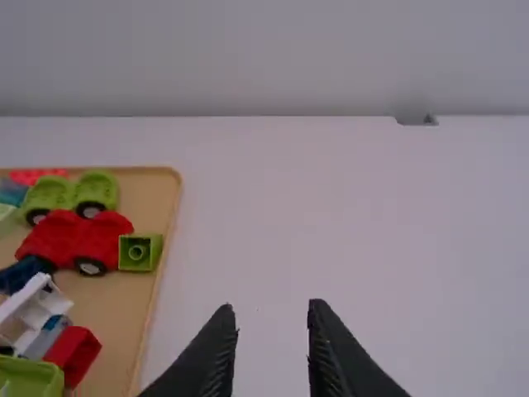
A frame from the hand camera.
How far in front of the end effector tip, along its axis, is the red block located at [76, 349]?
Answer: 0.089 metres.
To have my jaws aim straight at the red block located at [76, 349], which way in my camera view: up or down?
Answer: Down.
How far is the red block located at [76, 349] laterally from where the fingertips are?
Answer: 0.140 metres to the left.
